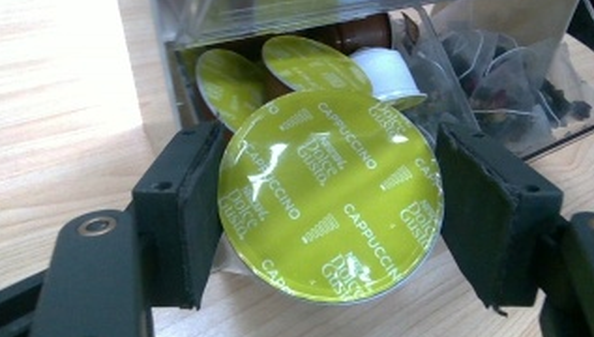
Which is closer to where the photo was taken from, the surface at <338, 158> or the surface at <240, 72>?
The surface at <338, 158>.

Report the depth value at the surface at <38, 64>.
310 millimetres.

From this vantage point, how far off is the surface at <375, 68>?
199 millimetres.

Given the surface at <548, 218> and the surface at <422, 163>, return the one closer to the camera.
The surface at <548, 218>.

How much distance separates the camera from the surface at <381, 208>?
87 millimetres.

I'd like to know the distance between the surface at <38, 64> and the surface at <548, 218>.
351 millimetres.

